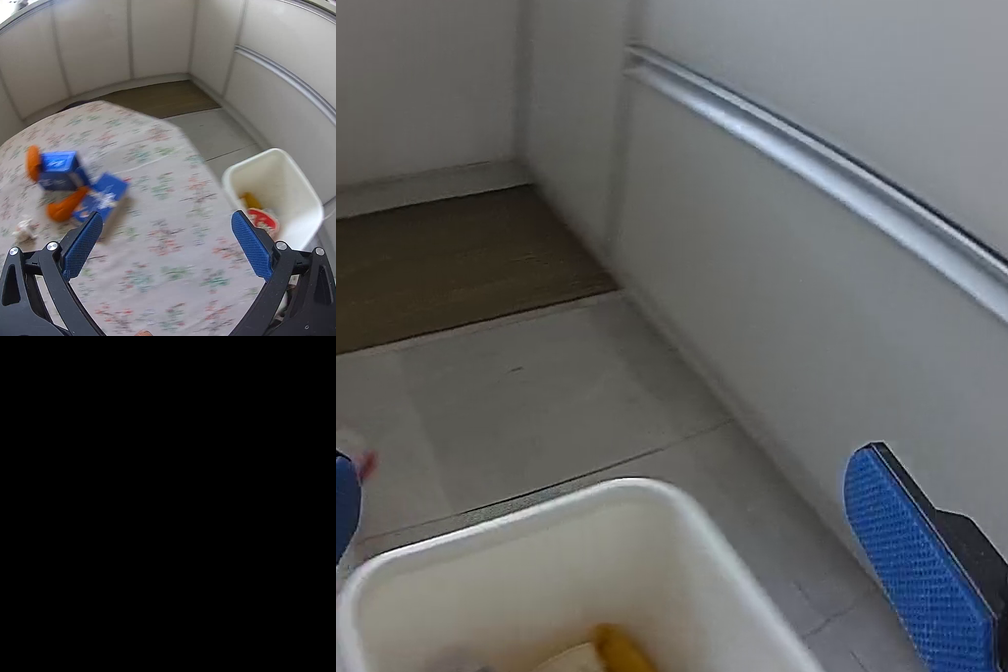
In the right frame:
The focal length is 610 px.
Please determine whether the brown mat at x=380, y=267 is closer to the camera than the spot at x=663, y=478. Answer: No
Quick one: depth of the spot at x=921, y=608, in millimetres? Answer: 80 millimetres
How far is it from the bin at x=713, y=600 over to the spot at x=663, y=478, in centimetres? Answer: 35.2 centimetres
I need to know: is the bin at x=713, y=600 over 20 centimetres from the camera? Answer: Yes
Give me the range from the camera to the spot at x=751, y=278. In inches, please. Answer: 24.6 inches
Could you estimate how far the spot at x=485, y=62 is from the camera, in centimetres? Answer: 95.8 centimetres
